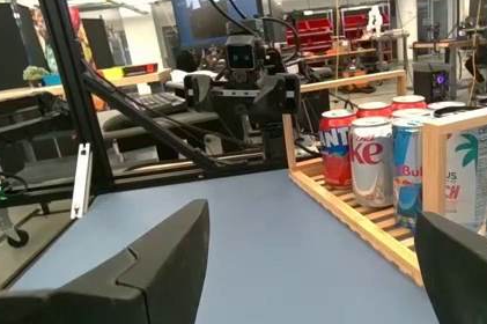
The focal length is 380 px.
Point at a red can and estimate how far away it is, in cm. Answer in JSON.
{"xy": [376, 109], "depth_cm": 55.4}
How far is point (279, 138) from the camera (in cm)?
77.0
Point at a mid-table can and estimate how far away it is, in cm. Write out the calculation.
Pixel: (406, 126)
Endpoints: (407, 119), (407, 228)
Apparent size = 228 - 119 = 109 px
Actual size ~ 13.5 cm
Depth = focal length * actual size / apparent size = 380 * 13.5 / 109 = 47.1 cm
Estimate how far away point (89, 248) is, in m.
0.527
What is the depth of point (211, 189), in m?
0.699
